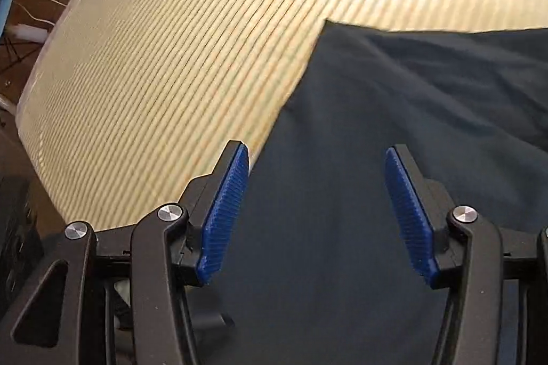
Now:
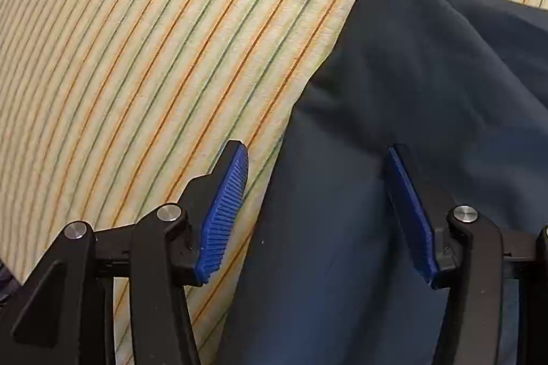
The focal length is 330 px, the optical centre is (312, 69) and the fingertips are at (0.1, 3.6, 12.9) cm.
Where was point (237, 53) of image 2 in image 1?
[254, 91]
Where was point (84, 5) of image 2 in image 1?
[167, 71]
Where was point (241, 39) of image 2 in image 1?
[257, 83]
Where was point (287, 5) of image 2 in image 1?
[281, 61]
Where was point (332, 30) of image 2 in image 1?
[301, 72]
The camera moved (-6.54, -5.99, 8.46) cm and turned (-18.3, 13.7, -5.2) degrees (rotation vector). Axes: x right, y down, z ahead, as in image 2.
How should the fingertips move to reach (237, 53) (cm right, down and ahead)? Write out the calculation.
Match in image 1: (254, 91)
Lens distortion: small
Corrected for the turn = (254, 91) rotated by (18.3, -13.7, 5.2) degrees = (166, -29)
Parallax in y = -29 - 53 = -82 px
Pixels from centre = -29 - 69 = -98 px
Depth = (focal length × move down - pixels from centre × move ahead) / parallax = (330 × (-5.99) - (-98) × 8.46) / (-82) = (-1976.7 - (-829.08)) / (-82) = -1147.62 / (-82) = 14.0 cm
Right of the camera = (x - centre x) × depth / focal length = (237 - 312) × 14.0 / 330 = -3.2 cm
Down from the camera = (y - centre y) × depth / focal length = (53 - 69) × 14.0 / 330 = -0.7 cm
Offset = (right, down, depth) - fingertips = (-3.2, -0.7, 14.0) - (0.1, 3.6, 12.9) = (-3.3, -4.3, 1.1) cm
Is that point where the fingertips would close? no
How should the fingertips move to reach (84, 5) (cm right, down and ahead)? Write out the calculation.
Match in image 1: (167, 71)
Lens distortion: too large to triangulate
Estimated depth ≈ 14.5 cm
Right of the camera ≈ -12.3 cm
Down from the camera ≈ -3.5 cm
Offset = (right, down, depth) - fingertips = (-12.3, -3.5, 14.5) - (0.1, 3.6, 12.9) = (-12.4, -7.1, 1.6) cm
Is that point where the fingertips would close? no
